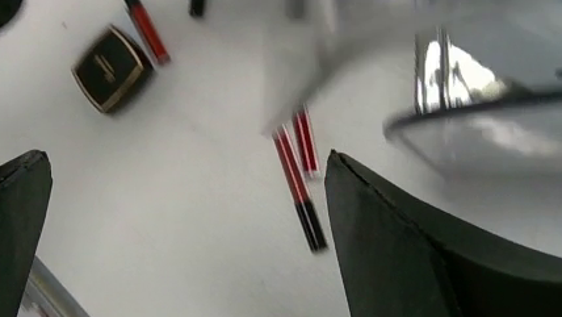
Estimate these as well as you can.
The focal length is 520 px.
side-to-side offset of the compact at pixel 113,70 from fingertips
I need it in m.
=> The left-right offset of the compact at pixel 113,70 with respect to the end effector is 0.083 m left.
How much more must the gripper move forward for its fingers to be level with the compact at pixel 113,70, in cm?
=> Only counting the approach direction, the compact at pixel 113,70 is forward of the fingertip plane by 24.2 cm.
